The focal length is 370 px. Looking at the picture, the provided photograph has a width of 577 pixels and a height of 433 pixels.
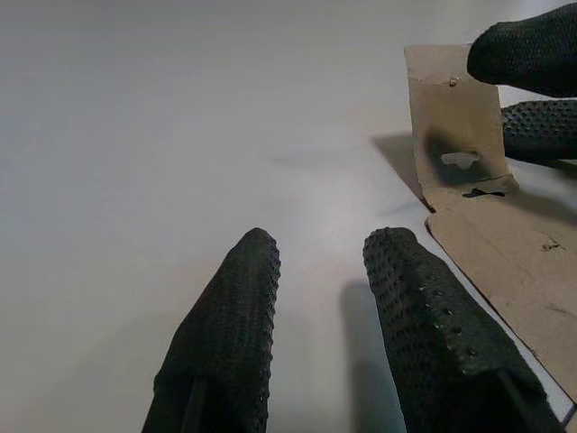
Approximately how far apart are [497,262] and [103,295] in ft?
0.49

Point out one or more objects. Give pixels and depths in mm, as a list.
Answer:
- cardboard [455, 117]: 190 mm

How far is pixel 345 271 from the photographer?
0.14m

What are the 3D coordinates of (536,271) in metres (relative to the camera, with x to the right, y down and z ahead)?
(0.094, 0.022, 0.141)

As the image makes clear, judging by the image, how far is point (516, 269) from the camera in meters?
0.14

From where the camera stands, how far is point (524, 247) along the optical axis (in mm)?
152

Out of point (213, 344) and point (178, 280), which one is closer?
point (213, 344)

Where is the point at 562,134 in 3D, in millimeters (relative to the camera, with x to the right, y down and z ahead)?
(152, -45, 207)

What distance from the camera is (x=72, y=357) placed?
111 mm

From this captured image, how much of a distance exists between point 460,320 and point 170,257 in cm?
11.3

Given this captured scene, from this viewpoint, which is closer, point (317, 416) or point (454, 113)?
point (317, 416)

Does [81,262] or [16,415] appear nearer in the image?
[16,415]

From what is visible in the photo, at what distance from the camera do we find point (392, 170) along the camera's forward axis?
0.647 feet

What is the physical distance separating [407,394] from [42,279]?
0.13 meters

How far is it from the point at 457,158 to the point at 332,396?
5.54 inches

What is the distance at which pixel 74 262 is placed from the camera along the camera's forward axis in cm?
14.1

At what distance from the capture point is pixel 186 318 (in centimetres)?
6.8

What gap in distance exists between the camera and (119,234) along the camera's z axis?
0.15m
